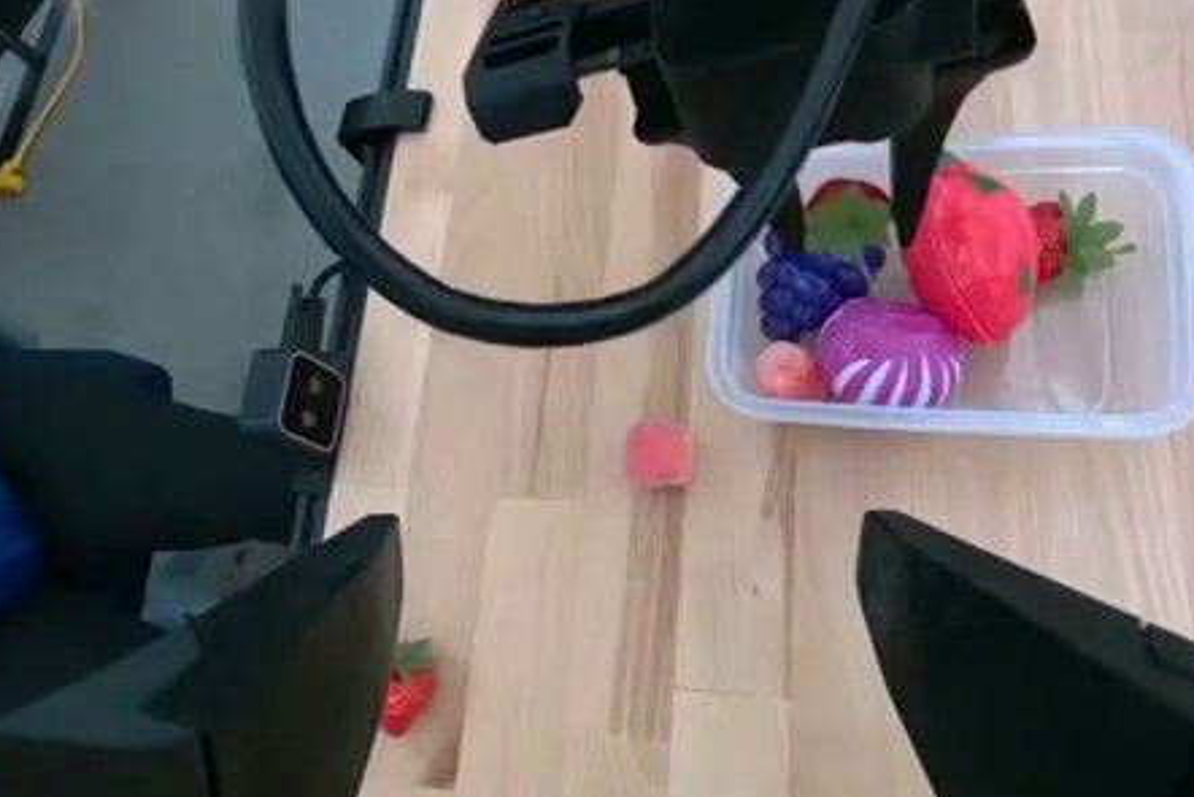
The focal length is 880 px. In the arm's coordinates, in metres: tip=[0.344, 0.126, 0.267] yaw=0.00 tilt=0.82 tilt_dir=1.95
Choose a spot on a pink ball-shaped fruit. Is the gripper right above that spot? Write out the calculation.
Pink ball-shaped fruit: pixel (892, 363)
Spot straight below the gripper: (825, 691)
Gap right in the image ≈ 0.041 m
Gap up in the image ≈ 0.114 m
Image right, in the arm's axes = (cos(yaw), sin(yaw)) = (cos(0.00), sin(0.00)) = (1.000, 0.000)
Image up, in the arm's axes = (-sin(yaw), cos(yaw)) = (0.000, 1.000)
Move = gap right * image right + gap up * image up = 0.041 * (1.000, 0.000) + 0.114 * (0.000, 1.000) = (0.041, 0.114) m
New position = tip + move = (0.344, 0.126) + (0.041, 0.114) = (0.385, 0.240) m
Length of the move = sqrt(0.041^2 + 0.114^2) = 0.121 m
Lined up (within 0.02 m)? 0.121 >= 0.02, so no
